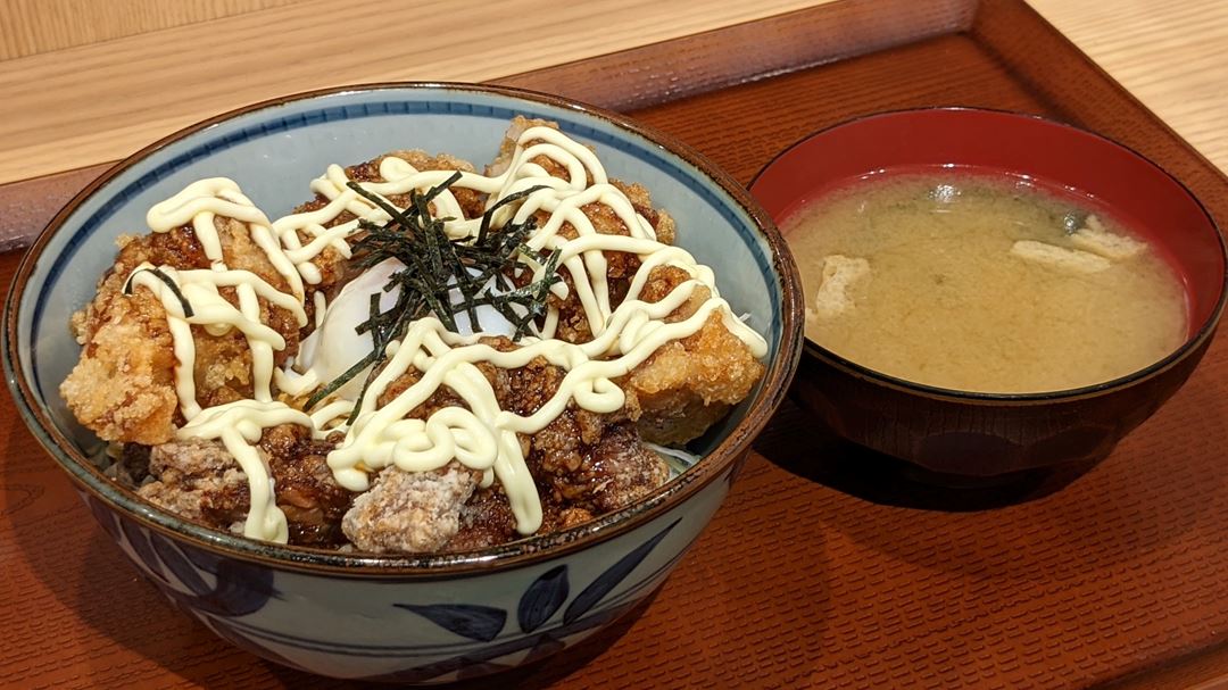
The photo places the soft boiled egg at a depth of 35.0 cm.
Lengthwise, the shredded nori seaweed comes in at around 6.5 cm.
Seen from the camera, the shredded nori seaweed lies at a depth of 34.6 cm.
